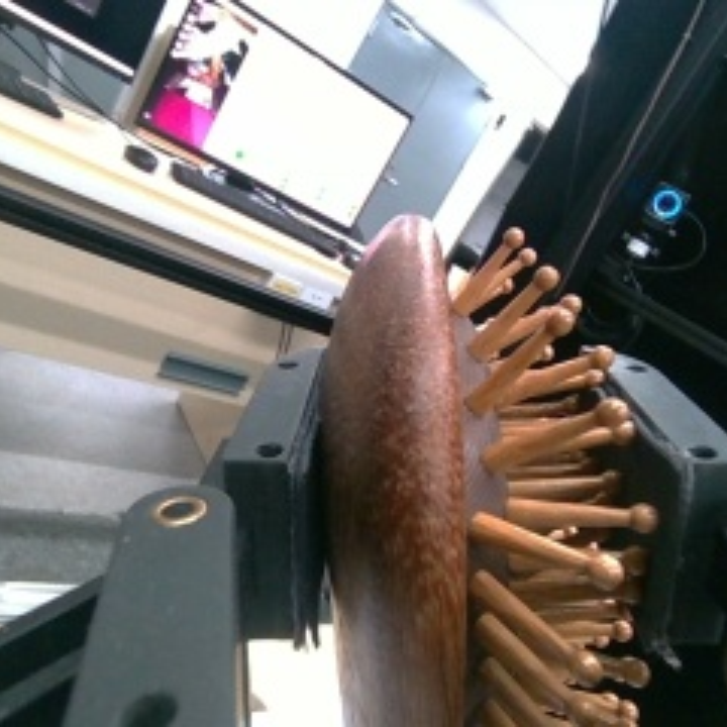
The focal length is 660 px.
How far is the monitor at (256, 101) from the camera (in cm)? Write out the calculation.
True span ≈ 62.0 cm
Opposite edges: (163, 53), (384, 167)
Span in the image = √((384 - 163)² + (167 - 53)²) = 249 px
Distance = focal length × true span / span in the image = 660 × 62.0 / 249 = 164.3 cm
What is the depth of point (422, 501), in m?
0.075
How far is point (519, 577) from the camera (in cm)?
9.0
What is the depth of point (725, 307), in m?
1.307
